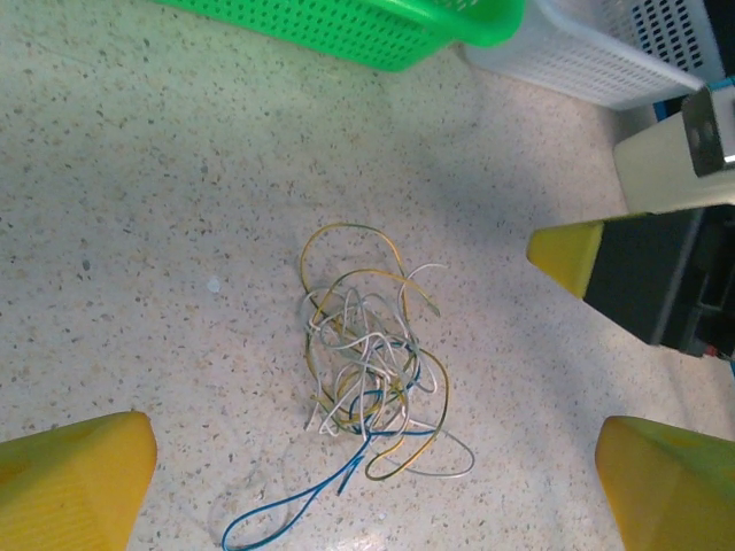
Q: distance between the surface at column 419, row 121 and the surface at column 657, row 142? Reply in plain English.
The vector from the surface at column 419, row 121 to the surface at column 657, row 142 has a length of 30.8 cm.
What's the spatial distance between the surface at column 348, row 299 and the surface at column 469, row 464? Reply in plain English.
The direct distance between the surface at column 348, row 299 and the surface at column 469, row 464 works out to 14.9 cm.
how far is it the surface at column 357, row 367 to the surface at column 577, row 167
Reply in plain English.
The 3D distance between the surface at column 357, row 367 and the surface at column 577, row 167 comes to 35.8 cm.
what is distance of the surface at column 277, row 258 to the camera
Reply in plain English.
Along the camera's viewing axis, the surface at column 277, row 258 is 27.9 cm out.
Of the surface at column 577, row 167 and the surface at column 469, row 464, which is a longer way from the camera? Reply in plain English.
From the camera's viewpoint, the farther of the surface at column 577, row 167 and the surface at column 469, row 464 is the surface at column 577, row 167.
